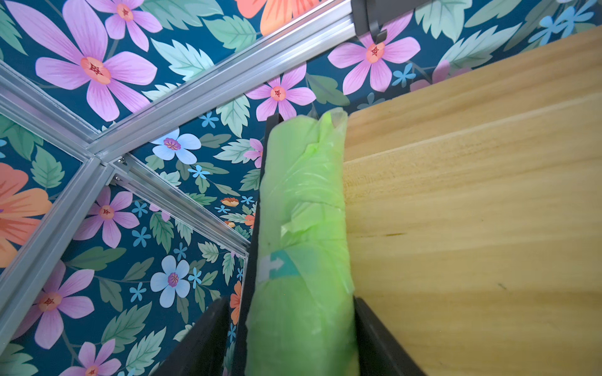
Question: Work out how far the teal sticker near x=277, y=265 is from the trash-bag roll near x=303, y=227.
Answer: ~1.8 centimeters

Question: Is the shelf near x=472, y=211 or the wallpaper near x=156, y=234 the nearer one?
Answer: The shelf.

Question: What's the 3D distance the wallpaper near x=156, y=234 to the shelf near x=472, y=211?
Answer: Straight line: 46.7 centimeters.

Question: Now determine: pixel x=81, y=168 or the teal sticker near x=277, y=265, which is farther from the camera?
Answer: Farther: pixel x=81, y=168

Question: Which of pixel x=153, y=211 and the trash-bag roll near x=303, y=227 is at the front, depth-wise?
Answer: That's the trash-bag roll near x=303, y=227.

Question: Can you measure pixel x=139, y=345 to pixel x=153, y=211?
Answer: About 21.0 centimeters, straight-line.

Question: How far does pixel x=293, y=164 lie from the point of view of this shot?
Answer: It's roughly 11.1 centimeters from the lens.

